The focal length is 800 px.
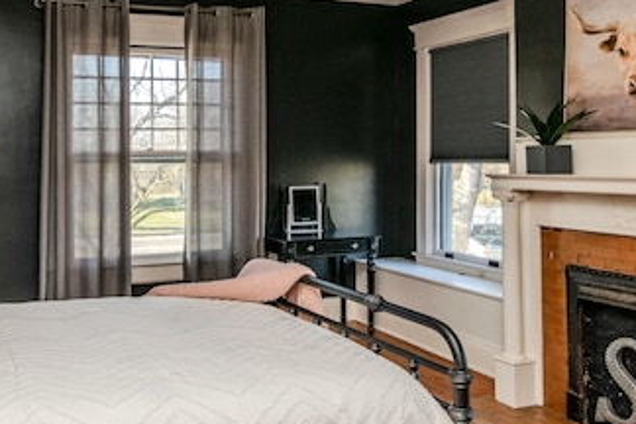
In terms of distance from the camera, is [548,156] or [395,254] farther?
[395,254]

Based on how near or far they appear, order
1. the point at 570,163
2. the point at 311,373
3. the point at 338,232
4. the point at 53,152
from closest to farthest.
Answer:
1. the point at 311,373
2. the point at 570,163
3. the point at 53,152
4. the point at 338,232

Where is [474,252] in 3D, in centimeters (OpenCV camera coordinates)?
(109, 29, 560)

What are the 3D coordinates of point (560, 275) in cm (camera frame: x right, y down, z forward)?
(124, 33, 411)

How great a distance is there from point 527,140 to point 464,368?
2268mm

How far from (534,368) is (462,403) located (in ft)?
6.82

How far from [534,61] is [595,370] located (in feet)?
5.35

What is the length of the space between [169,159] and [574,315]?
2.90m

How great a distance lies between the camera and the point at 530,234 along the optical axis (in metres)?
4.22

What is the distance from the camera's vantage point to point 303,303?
12.4ft

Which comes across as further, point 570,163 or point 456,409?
point 570,163

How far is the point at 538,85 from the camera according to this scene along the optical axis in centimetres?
430

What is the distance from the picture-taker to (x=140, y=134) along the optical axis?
5446mm

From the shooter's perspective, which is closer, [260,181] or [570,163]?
[570,163]

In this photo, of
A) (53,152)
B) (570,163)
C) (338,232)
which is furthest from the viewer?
(338,232)

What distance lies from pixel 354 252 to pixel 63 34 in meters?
2.47

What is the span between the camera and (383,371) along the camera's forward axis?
2.31m

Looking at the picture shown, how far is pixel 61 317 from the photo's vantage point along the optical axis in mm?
3073

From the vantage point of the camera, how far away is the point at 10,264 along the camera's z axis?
202 inches

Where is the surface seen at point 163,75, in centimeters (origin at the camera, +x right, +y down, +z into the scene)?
(-106, -93, 549)

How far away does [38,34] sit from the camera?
17.0ft

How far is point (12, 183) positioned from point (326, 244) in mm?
2160

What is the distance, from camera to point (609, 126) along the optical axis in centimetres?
382
